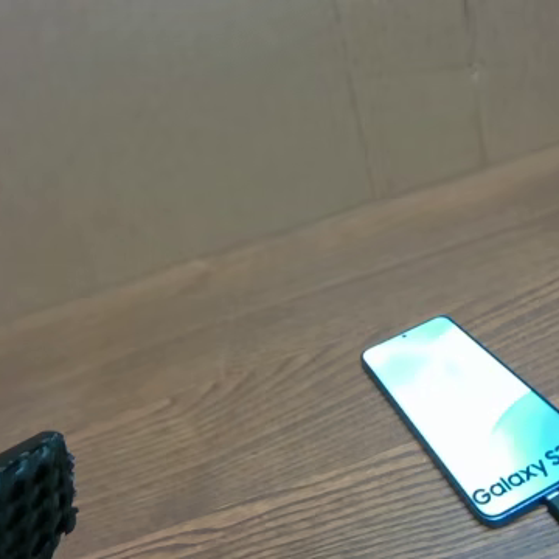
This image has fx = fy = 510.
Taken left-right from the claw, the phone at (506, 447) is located 105 mm right.
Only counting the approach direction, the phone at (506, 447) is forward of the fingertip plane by 137 mm.
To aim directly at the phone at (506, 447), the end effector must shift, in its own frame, down.
